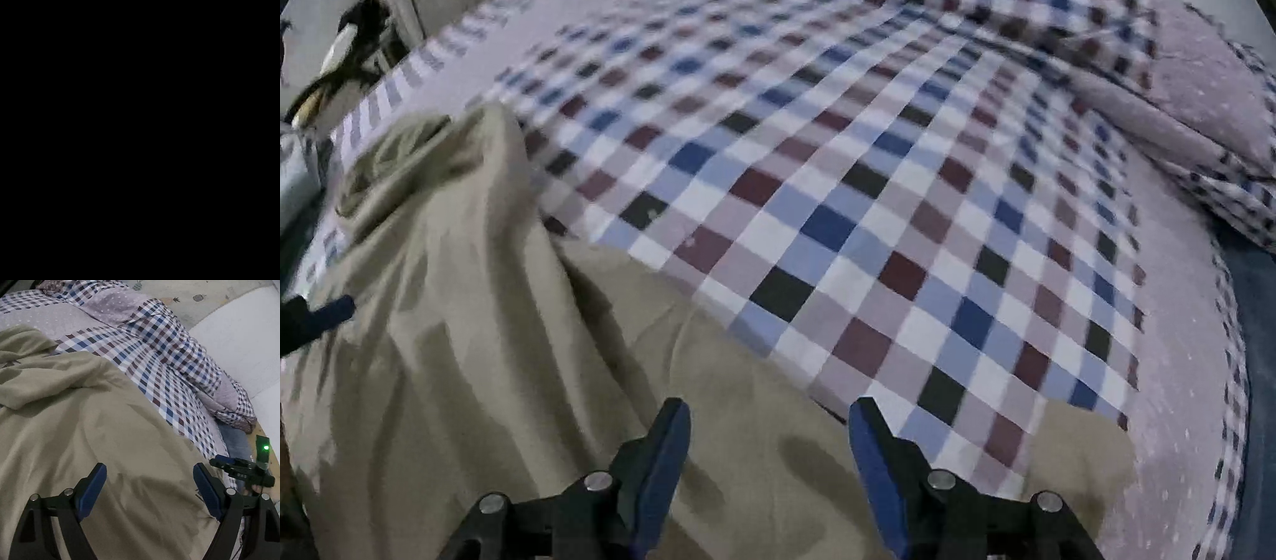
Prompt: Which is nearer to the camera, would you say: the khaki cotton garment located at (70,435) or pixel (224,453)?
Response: khaki cotton garment located at (70,435)

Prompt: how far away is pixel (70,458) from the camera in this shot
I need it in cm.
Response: 12.6

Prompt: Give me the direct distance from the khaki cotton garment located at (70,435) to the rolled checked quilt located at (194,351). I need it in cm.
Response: 70.0

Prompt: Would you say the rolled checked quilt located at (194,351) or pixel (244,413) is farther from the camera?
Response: pixel (244,413)

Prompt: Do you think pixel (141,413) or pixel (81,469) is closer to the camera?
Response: pixel (81,469)

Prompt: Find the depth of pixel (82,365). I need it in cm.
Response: 17.9

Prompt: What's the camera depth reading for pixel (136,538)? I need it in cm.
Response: 10.4

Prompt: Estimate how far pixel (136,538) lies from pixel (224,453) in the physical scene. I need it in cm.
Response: 80.2

